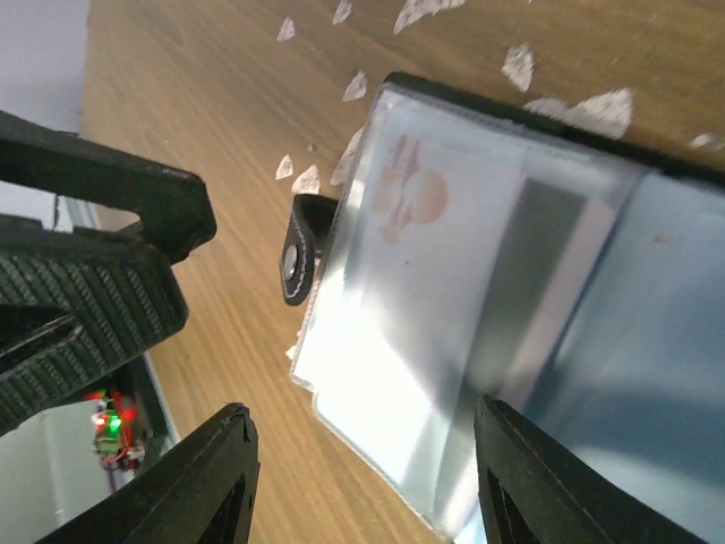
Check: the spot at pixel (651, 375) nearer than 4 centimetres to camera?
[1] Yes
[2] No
2
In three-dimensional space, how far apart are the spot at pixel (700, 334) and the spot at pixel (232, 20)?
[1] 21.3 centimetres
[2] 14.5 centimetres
1
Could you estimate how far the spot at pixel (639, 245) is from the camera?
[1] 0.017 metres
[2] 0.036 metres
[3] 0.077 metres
3
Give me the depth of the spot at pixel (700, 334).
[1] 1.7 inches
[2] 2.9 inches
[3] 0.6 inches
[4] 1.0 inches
2
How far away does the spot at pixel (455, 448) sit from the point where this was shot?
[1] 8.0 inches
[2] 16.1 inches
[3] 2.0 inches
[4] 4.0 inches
4
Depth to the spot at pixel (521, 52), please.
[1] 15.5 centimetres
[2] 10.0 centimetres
2
